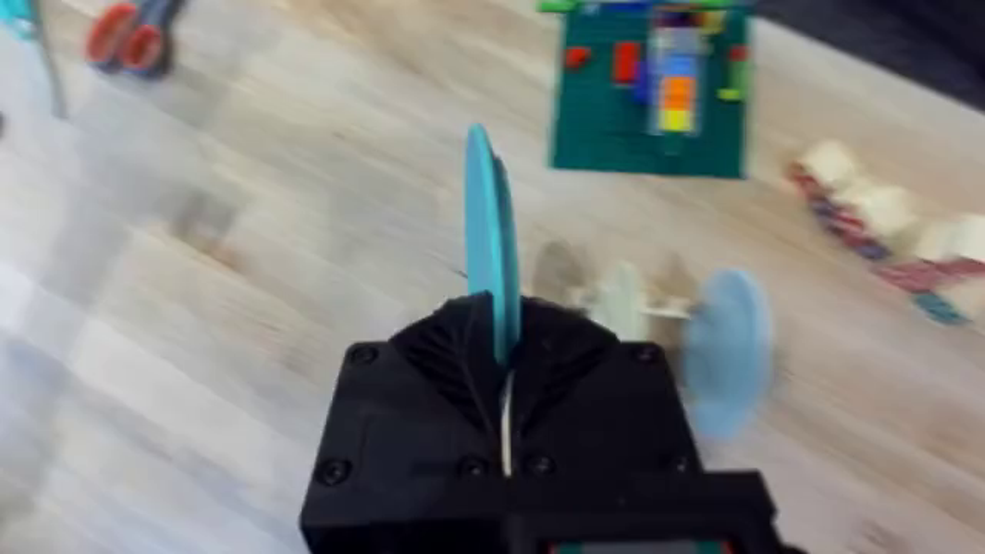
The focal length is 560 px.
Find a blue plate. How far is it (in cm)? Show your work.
Position in the image: (730, 328)
Edges: (723, 438), (732, 270)
Size in the image = sqrt((732 - 723)^2 + (438 - 270)^2) = 168 px
True size ≈ 10.8 cm
Depth = focal length * true size / size in the image = 560 * 10.8 / 168 = 36.0 cm
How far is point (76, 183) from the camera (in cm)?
50.4
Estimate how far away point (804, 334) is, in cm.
43.8
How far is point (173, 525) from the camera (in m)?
0.445
